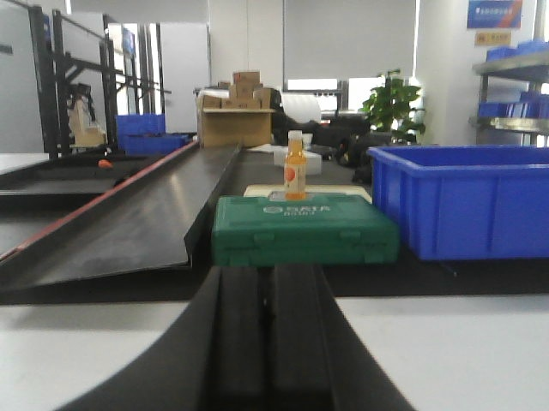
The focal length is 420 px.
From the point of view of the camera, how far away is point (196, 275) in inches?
29.85

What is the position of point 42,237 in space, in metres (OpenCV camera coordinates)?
(-0.422, 0.097, 0.815)

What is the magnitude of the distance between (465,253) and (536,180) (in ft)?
0.579

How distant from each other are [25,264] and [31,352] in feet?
0.651

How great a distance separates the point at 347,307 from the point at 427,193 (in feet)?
0.821

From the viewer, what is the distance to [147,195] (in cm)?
129.9

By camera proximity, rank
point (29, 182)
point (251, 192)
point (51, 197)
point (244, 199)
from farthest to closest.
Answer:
1. point (29, 182)
2. point (51, 197)
3. point (251, 192)
4. point (244, 199)

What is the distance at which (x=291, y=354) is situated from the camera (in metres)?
0.080

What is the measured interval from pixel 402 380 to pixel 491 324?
0.217m

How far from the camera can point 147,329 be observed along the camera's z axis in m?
0.646

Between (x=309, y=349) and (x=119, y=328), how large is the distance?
0.639 m

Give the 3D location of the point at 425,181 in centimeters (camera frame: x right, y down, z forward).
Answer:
(28.6, -1.0, 75.9)

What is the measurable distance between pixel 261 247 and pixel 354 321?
20.2 centimetres

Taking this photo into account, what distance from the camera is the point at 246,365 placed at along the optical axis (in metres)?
0.080

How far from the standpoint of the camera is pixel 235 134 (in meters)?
2.762

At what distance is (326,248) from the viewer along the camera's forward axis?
76.8cm

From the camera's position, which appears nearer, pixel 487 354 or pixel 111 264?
pixel 487 354

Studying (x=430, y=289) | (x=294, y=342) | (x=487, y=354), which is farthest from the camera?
(x=430, y=289)

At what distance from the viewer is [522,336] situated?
614 millimetres

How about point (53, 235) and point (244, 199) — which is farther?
point (244, 199)

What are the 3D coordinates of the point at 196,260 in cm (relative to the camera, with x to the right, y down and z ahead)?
(-12.6, 13.6, 78.2)

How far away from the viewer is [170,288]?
0.742m

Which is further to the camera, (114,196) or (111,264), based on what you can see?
(114,196)
